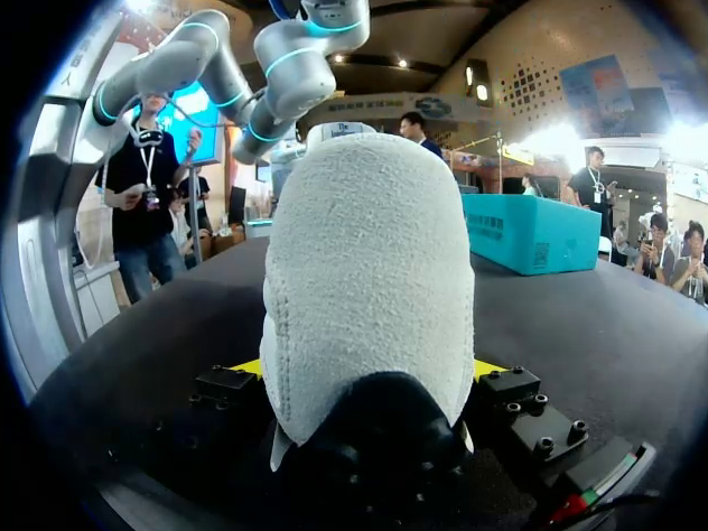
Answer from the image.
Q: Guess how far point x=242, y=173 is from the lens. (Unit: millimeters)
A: 4386
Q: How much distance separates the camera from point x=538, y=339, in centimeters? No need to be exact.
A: 16
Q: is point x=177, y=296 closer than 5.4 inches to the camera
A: No.
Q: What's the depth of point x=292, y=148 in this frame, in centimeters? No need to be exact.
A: 151
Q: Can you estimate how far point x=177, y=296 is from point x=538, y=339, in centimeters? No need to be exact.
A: 45
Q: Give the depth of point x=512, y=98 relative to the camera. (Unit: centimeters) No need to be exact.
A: 386
